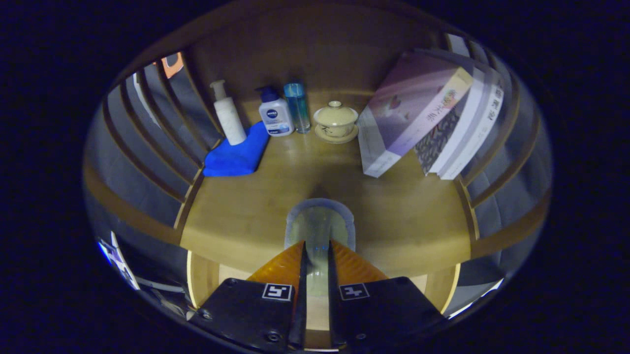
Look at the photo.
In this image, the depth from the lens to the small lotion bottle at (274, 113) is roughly 276 mm.
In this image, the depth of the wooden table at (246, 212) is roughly 229 mm.
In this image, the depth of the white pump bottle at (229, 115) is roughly 268 mm.
